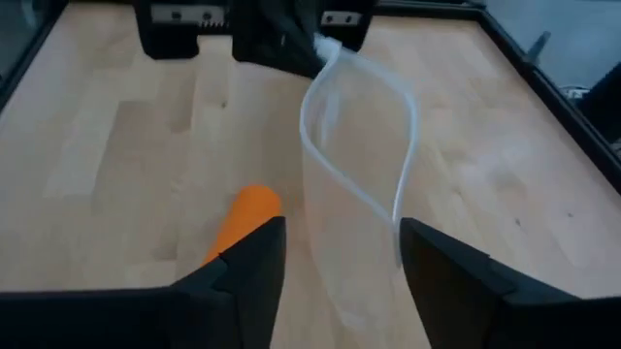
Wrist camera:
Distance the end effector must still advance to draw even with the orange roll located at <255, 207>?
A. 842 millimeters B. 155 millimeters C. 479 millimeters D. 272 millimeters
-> B. 155 millimeters
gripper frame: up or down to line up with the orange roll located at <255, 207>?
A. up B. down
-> B. down
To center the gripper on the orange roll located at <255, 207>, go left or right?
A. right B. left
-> B. left
